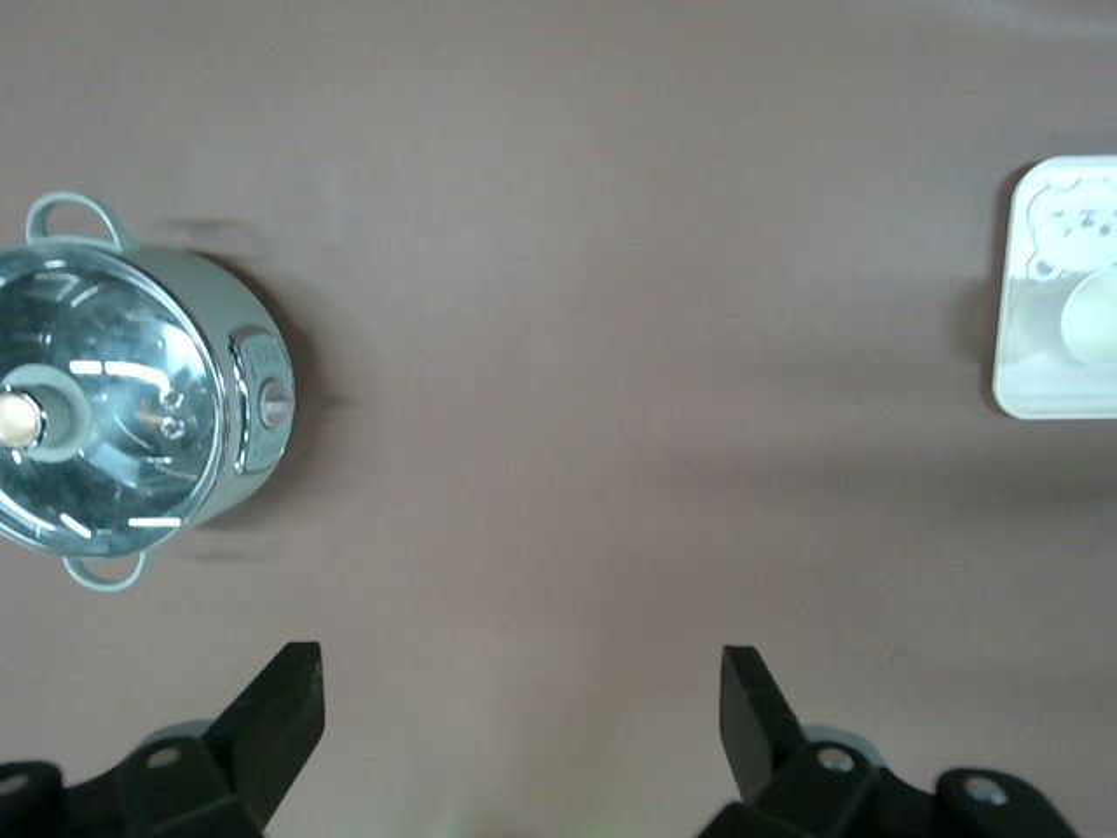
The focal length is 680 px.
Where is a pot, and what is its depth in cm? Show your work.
Position in the image: (149, 379)
Opposite edges: (147, 247), (147, 566)
Size in pixels = 566 − 247 = 319 px
Physical size ≈ 25.4 cm
Distance from the camera = focal length × physical size / size in pixels = 680 × 25.4 / 319 = 54.1 cm
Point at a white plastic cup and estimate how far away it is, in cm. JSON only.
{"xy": [1065, 315], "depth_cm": 52.4}
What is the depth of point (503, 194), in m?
0.594
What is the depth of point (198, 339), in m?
0.494
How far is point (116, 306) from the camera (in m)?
0.545
